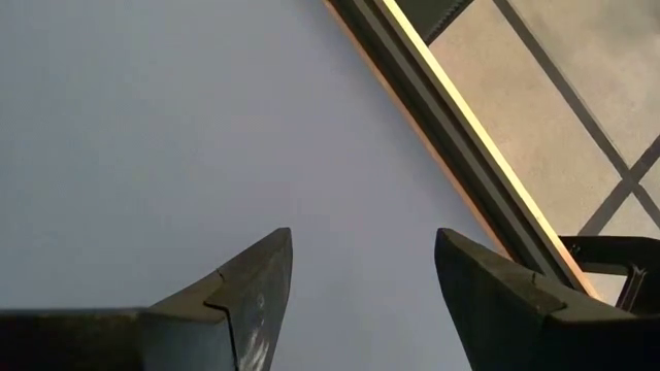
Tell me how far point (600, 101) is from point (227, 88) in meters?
1.910

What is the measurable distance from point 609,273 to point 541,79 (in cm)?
149.4

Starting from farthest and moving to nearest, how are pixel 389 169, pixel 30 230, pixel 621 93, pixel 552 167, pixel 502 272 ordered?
pixel 621 93 → pixel 552 167 → pixel 389 169 → pixel 30 230 → pixel 502 272

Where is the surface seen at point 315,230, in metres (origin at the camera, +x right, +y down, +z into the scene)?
(-0.012, 0.025, 0.196)

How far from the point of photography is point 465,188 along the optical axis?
0.753ft

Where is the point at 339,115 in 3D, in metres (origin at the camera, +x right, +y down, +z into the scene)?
(0.003, -0.046, 0.212)

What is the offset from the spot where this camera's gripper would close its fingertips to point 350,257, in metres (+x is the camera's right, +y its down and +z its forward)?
(-0.002, 0.023, 0.090)

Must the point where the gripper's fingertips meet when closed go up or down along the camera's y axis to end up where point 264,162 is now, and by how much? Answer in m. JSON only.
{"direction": "up", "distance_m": 0.033}

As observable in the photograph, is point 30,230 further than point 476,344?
Yes

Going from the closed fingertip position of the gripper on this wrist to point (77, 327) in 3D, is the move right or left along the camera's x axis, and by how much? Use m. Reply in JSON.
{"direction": "left", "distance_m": 0.037}

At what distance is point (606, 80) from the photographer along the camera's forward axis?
1.584 metres

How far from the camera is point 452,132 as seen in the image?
0.224 m

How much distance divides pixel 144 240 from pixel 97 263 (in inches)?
0.91

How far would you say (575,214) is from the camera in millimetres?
1364

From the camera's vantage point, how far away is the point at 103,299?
0.160 m

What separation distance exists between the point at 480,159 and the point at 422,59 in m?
0.078

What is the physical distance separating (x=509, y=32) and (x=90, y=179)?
171.4cm

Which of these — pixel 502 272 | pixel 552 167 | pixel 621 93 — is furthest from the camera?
pixel 621 93

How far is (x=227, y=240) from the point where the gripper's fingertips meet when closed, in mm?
100

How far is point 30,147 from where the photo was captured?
161mm

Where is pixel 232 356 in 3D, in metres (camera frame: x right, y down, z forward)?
(-0.018, 0.030, 0.058)

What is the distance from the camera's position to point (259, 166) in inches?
7.58

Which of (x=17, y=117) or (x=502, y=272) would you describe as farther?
(x=17, y=117)

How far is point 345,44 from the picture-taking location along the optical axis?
221 mm

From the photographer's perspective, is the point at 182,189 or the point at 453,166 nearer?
the point at 182,189

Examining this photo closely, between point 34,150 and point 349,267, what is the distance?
0.568ft

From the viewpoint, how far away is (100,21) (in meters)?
0.179
